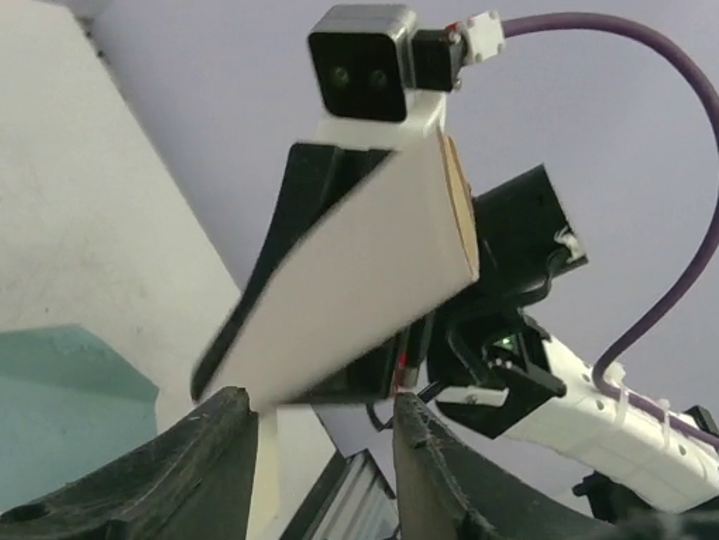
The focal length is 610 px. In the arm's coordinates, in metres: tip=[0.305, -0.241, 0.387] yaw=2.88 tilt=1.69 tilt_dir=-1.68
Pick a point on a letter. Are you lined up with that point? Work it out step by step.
Letter: pixel (367, 270)
Where the gripper would land if lowered vertically: left of the picture
Offset right in the picture ≈ 0.015 m
Offset up in the picture ≈ 0.071 m
Picture right, in the arm's axes = (cos(yaw), sin(yaw)) = (cos(2.88), sin(2.88)) = (-0.966, 0.259)
Picture up, in the arm's axes = (-sin(yaw), cos(yaw)) = (-0.259, -0.966)
Move = offset right × picture right + offset up × picture up = 0.015 × (-0.966, 0.259) + 0.071 × (-0.259, -0.966) = (-0.033, -0.065) m
Goal = tip + move = (0.305, -0.241) + (-0.033, -0.065) = (0.272, -0.306) m
Distance to move = √((-0.033)² + (-0.065)²) = 0.073 m
Lined up (within 0.02 m)? 0.073 ≥ 0.02, so no
